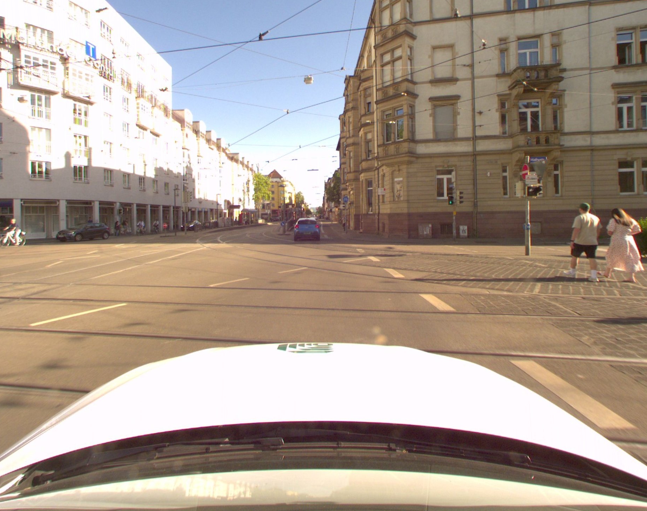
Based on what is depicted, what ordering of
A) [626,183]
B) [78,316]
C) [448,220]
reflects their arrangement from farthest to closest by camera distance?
[626,183] > [448,220] > [78,316]

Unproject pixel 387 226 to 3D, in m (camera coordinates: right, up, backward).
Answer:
(4.55, 2.17, -24.95)

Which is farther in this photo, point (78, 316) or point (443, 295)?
point (443, 295)

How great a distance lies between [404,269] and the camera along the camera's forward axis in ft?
35.3

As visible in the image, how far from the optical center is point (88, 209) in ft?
109

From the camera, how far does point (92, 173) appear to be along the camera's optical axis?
2962cm

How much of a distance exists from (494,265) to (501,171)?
1315 centimetres

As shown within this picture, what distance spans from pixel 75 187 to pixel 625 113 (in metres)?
40.9

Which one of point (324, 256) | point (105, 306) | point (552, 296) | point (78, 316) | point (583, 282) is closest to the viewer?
point (78, 316)

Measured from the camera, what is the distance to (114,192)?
32.7 m

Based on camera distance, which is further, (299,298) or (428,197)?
(428,197)

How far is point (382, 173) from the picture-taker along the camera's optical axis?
2659cm

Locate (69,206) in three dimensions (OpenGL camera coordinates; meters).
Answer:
(-24.31, 4.56, -30.74)

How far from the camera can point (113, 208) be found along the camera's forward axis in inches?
1476

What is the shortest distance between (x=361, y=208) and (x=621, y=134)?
18.1 meters

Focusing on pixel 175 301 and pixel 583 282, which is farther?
pixel 583 282

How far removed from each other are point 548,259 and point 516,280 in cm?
530

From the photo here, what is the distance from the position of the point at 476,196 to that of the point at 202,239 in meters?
19.0

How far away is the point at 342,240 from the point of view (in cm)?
2225

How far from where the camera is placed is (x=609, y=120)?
2092 centimetres

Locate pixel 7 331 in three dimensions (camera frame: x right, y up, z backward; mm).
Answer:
(-5146, -1220, -5389)

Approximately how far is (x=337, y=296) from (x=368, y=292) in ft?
2.57

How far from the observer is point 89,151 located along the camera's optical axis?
29.2 metres
